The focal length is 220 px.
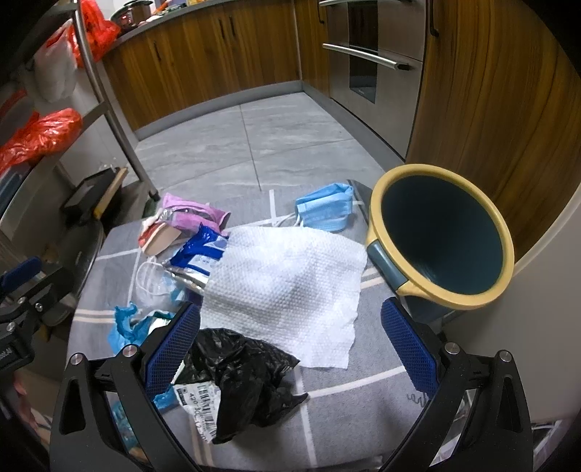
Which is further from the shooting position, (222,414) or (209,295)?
(209,295)

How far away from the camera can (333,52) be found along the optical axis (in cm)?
69.2

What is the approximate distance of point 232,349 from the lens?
0.571 ft

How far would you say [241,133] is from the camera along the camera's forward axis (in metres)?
0.997

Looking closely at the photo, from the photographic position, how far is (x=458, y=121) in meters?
0.322

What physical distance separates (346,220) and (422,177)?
18.0 cm

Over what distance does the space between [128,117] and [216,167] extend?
0.980m

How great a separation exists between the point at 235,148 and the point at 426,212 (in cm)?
82.1

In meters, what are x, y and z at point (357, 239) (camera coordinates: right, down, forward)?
(0.091, -0.002, 0.297)

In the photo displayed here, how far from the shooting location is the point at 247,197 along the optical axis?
0.373m

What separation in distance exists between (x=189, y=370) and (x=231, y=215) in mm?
250

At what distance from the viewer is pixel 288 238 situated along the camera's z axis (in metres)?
0.266

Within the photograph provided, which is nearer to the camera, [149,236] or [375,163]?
[149,236]

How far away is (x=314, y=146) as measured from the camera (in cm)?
85.6

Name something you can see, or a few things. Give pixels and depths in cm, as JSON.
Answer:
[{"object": "bin", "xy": [441, 236], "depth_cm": 40.4}]

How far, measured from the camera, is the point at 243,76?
110.5cm

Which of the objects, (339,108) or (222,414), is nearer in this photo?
(222,414)

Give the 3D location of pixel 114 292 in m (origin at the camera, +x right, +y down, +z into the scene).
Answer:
(-0.300, 0.088, 0.288)
